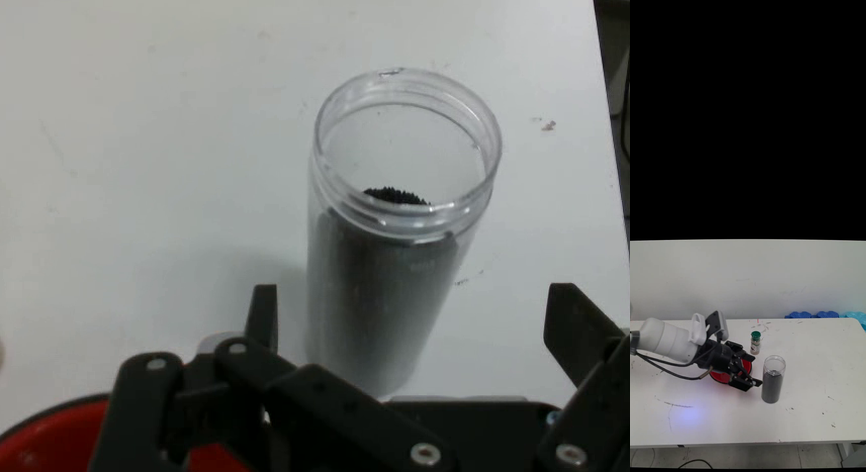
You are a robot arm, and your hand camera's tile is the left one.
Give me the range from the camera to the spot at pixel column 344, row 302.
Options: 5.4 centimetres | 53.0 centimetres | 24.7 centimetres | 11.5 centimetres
24.7 centimetres
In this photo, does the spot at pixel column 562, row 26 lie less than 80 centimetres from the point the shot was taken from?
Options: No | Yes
Yes
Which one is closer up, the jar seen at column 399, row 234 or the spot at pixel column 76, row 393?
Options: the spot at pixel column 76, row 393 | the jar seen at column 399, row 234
the jar seen at column 399, row 234
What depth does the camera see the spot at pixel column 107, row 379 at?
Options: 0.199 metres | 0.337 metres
0.337 metres
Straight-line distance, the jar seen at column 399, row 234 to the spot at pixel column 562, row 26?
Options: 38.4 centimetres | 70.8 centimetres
38.4 centimetres
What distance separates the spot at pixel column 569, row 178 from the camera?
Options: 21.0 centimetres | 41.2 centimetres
41.2 centimetres
